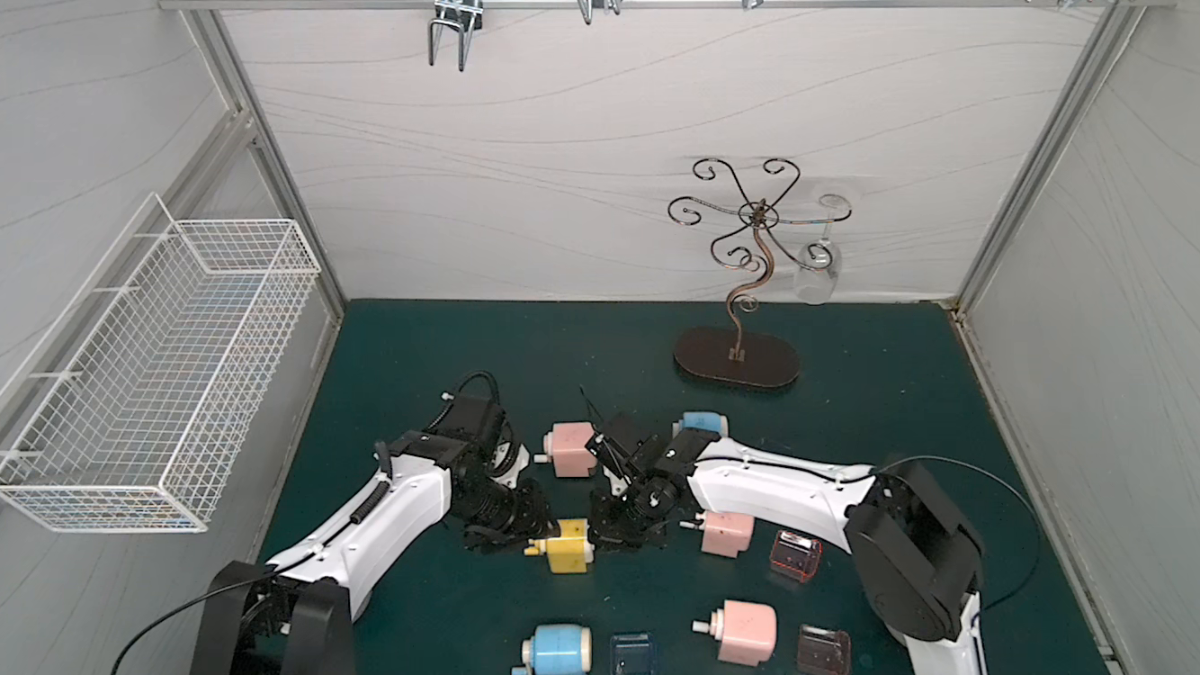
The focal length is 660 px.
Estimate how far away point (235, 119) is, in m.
0.93
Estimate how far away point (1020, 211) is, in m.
1.08
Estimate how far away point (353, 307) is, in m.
1.24
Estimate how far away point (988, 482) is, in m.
0.50
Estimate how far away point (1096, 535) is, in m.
0.95
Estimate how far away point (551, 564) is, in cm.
88.6
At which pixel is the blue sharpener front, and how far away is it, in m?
(559, 655), 0.759 m
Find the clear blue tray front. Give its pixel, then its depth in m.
(633, 661), 0.835 m
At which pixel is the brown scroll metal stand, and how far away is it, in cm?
(711, 356), 113.6 cm
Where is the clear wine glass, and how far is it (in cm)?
(812, 274), 104.3 cm
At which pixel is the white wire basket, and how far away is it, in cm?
(203, 315), 78.1 cm
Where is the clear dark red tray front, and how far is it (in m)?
(824, 653), 0.834 m
